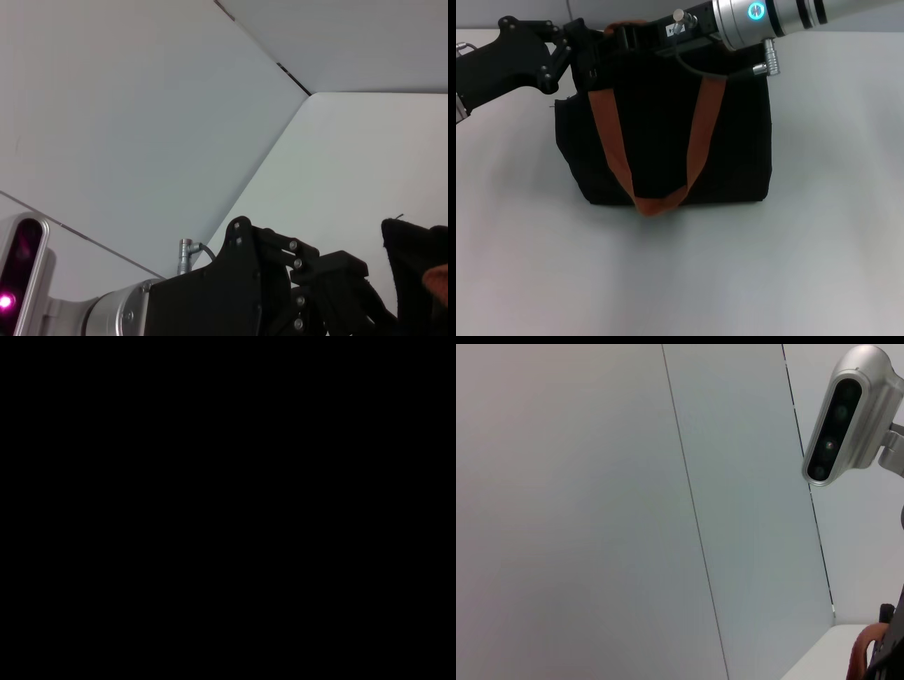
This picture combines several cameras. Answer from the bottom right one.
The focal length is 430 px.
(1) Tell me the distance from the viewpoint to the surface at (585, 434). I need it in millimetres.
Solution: ~434 mm
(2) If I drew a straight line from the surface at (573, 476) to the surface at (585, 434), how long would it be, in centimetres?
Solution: ~4.7 cm
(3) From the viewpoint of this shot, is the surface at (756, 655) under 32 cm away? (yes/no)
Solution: No
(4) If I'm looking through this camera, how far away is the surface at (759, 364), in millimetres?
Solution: ~738 mm
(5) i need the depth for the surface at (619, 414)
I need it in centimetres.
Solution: ~47.3 cm
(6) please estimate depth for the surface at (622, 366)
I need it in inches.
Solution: ~19.1 in
